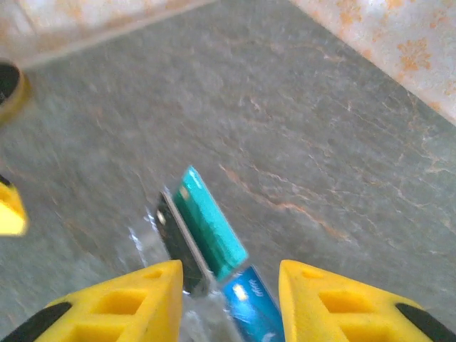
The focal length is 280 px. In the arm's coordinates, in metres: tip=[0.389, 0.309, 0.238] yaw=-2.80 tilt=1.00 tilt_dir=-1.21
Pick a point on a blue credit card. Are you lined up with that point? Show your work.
Blue credit card: pixel (252, 308)
Going straight down, the gripper lands at: (237, 309)
Offset right in the picture ≈ 0.011 m
Offset up in the picture ≈ 0.000 m
Picture right, in the arm's axes = (cos(yaw), sin(yaw)) = (cos(-2.80), sin(-2.80)) = (-0.942, -0.335)
Picture up, in the arm's axes = (-sin(yaw), cos(yaw)) = (0.335, -0.942)
Move = offset right · picture right + offset up · picture up = 0.011 · (-0.942, -0.335) + 0.000 · (0.335, -0.942) = (-0.010, -0.004) m
New position = tip + move = (0.389, 0.309) + (-0.010, -0.004) = (0.379, 0.305) m
Length of the move = √((-0.010)² + (-0.004)²) = 0.011 m
Lined up (within 0.02 m)? 0.011 < 0.02, so yes
